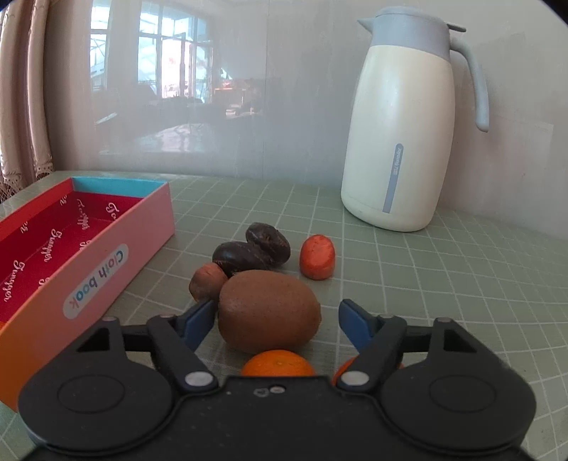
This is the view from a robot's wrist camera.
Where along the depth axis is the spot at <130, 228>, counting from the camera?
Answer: 18.3 cm.
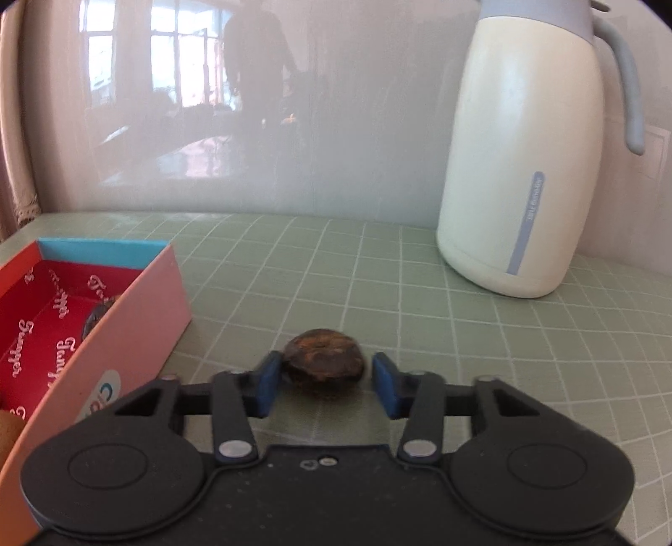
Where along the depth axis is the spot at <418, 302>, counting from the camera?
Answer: 21.3 cm.
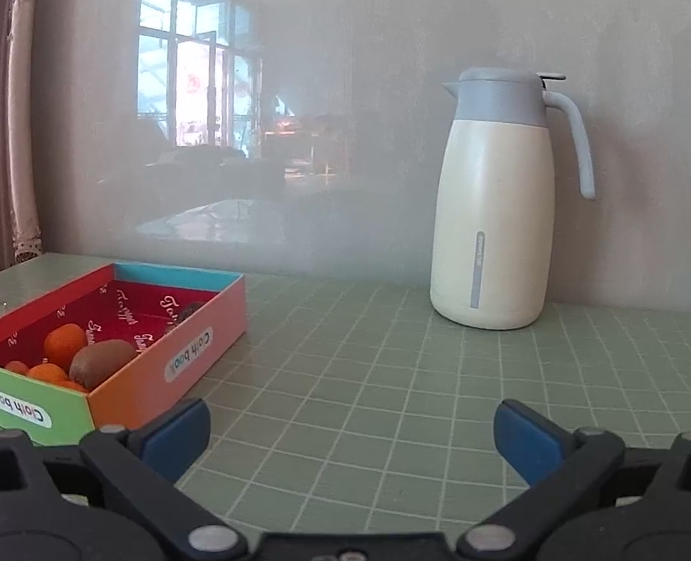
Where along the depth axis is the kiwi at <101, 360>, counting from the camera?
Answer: 29.7 cm.
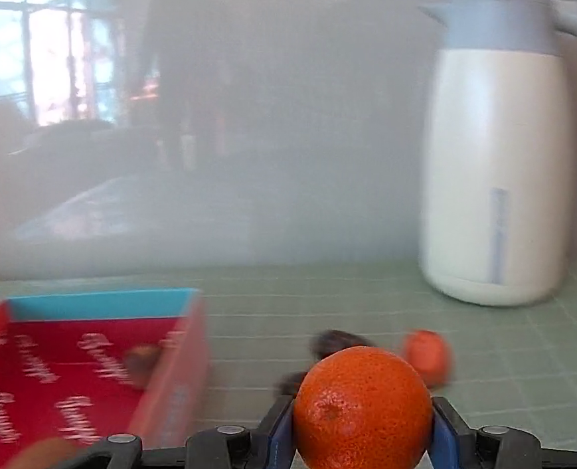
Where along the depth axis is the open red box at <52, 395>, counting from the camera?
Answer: 30.8 cm.
